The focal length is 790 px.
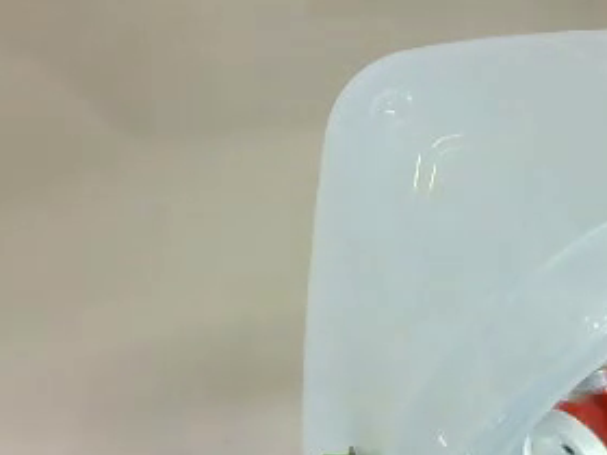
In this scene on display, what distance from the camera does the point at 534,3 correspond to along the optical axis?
0.333 metres

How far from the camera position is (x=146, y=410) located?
369mm

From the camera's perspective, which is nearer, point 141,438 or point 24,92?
point 24,92

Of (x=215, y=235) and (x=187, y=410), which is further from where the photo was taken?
(x=187, y=410)

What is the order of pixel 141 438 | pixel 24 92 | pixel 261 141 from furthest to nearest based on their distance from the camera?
pixel 141 438
pixel 261 141
pixel 24 92

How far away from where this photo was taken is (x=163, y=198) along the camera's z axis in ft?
1.055

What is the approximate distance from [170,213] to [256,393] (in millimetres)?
112

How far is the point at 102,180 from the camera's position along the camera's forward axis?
1.016 ft

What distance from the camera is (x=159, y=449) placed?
0.383 metres

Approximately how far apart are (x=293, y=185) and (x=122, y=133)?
0.078 m

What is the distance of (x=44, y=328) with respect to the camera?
33.0 centimetres

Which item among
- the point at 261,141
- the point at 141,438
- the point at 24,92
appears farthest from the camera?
the point at 141,438

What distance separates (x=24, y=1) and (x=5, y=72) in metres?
0.028

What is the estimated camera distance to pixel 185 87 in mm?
303

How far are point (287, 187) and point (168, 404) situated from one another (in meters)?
0.122

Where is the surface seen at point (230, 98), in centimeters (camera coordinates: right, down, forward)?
(-2.9, -5.2, 31.1)

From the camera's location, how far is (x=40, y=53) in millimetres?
278

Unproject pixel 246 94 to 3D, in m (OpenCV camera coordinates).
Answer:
(-0.023, -0.054, 0.312)

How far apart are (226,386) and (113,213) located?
0.364 ft

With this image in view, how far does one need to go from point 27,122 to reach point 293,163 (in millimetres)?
112

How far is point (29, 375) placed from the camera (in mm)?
338

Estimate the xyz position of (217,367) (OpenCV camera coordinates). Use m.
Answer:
(-0.041, 0.066, 0.370)
